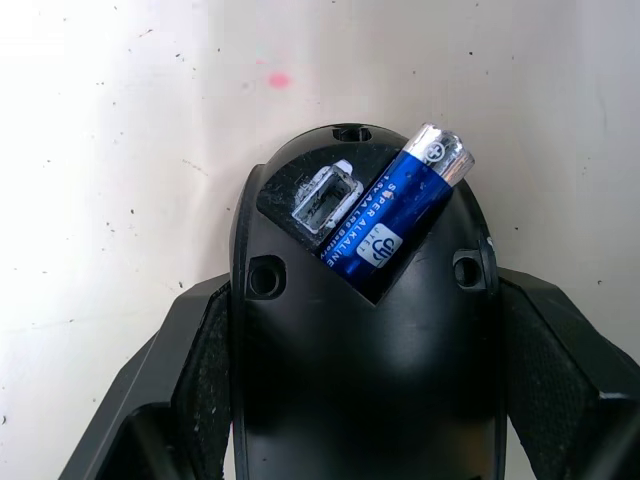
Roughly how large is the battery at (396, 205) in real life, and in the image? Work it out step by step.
Real size ~ 3.6 cm
Edge pixels: (339, 273), (456, 136)
Size in pixels = sqrt((456 - 339)**2 + (273 - 136)**2) = 180 px
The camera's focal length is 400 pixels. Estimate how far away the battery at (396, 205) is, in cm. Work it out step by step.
Depth = focal length * real size / size in pixels = 400 * 3.6 / 180 = 8.0 cm
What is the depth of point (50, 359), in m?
0.106
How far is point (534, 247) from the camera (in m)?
0.103
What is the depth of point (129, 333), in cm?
10.5
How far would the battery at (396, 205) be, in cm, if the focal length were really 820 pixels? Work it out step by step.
Depth = focal length * real size / size in pixels = 820 * 3.6 / 180 = 16.4 cm
